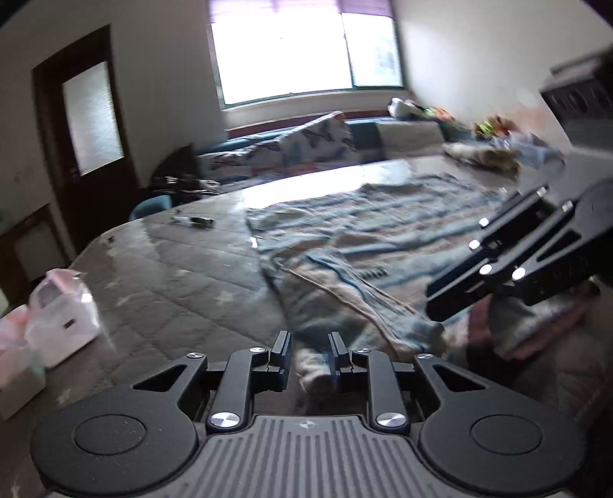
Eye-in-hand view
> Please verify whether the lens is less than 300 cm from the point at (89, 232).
yes
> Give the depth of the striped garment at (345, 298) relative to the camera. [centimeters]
approx. 19.2 cm
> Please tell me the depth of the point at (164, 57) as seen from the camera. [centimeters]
approx. 148.3 cm
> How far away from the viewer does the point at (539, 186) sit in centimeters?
approx. 14.2 cm
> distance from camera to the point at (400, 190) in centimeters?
approx. 47.9 cm
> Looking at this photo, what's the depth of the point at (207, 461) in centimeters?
approx. 4.6 cm
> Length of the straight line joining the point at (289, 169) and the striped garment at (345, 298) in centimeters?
approx. 186.5 cm
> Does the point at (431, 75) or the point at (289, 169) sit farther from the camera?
the point at (431, 75)
